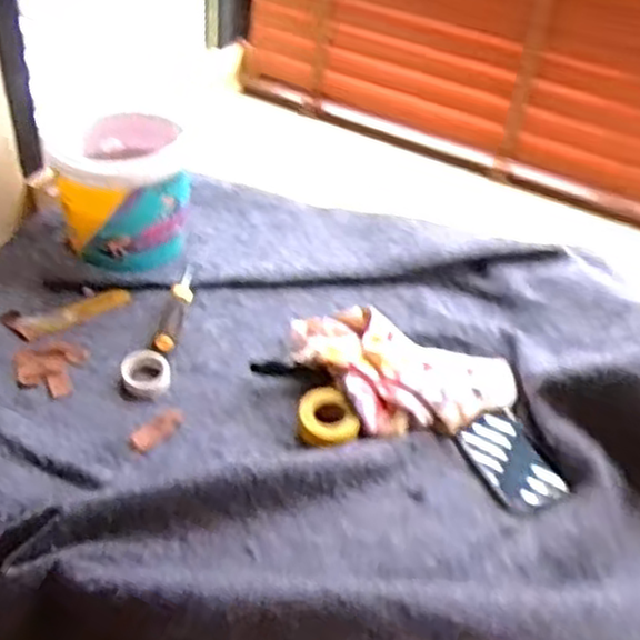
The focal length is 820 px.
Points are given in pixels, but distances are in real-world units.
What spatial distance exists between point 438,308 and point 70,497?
550mm

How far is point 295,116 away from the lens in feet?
5.289

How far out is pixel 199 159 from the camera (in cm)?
134.3

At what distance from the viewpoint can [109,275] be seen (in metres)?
1.124

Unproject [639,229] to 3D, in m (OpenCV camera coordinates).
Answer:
(0.502, -0.148, 1.386)

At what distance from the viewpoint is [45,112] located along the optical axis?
1233mm

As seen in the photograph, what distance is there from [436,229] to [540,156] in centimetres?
28.9

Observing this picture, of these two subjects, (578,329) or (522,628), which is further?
(578,329)

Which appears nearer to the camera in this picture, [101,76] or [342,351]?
[342,351]

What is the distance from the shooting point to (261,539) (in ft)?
2.840

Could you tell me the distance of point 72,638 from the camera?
0.851 meters

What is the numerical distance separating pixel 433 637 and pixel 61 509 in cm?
37.5

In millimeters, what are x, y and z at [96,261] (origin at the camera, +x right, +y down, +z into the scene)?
(-316, -82, 1127)

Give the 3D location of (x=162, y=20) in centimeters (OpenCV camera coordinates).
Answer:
(-27.9, -53.3, 141.3)

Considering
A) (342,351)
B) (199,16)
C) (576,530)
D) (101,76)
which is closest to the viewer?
(576,530)

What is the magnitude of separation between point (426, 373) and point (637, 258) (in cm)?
53.7

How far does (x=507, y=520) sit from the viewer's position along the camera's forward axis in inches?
36.10

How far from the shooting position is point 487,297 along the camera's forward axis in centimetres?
114.3

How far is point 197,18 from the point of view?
1.498 m

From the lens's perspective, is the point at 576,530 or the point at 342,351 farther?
the point at 342,351

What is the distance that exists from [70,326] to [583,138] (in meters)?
0.833

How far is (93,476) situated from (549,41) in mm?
899

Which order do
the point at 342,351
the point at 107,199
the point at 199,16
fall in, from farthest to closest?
the point at 199,16, the point at 107,199, the point at 342,351
